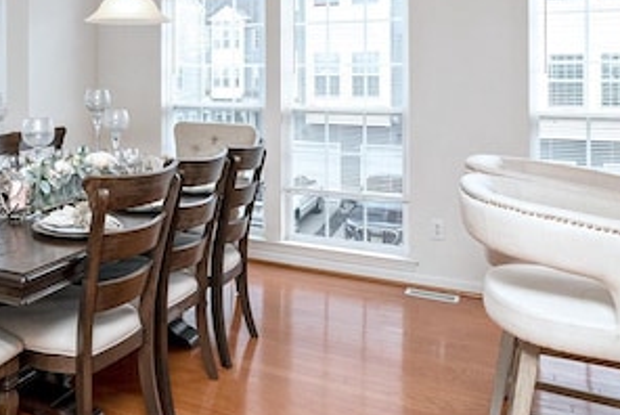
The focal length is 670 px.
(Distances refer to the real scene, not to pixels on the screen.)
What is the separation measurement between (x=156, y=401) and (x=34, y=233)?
0.77 meters

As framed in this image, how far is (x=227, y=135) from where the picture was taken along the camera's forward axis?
13.6 ft

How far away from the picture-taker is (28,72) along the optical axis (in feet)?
15.8

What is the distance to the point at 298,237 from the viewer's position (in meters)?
5.09

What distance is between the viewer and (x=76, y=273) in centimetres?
217

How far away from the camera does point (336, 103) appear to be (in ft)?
15.9

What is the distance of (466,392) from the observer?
3000mm

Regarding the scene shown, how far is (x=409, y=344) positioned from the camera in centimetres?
356

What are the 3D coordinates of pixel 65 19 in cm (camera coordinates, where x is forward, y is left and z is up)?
(512, 194, 149)

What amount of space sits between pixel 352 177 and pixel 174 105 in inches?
61.8

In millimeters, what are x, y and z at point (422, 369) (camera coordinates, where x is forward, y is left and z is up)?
(3235, -513, -759)

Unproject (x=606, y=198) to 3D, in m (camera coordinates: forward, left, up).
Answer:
(2.31, -0.97, 0.03)

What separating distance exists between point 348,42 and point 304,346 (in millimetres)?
2288

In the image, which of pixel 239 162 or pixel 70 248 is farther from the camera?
pixel 239 162

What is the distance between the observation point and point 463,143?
4483 mm

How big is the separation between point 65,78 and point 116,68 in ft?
1.41

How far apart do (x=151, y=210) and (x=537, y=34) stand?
9.13ft

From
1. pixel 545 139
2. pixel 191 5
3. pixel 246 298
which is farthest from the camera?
pixel 191 5

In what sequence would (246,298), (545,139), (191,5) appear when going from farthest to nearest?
(191,5) > (545,139) > (246,298)

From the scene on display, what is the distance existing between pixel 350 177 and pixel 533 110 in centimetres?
129

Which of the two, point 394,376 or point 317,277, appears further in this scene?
point 317,277

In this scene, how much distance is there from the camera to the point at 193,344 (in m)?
3.41

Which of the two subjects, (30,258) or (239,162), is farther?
(239,162)
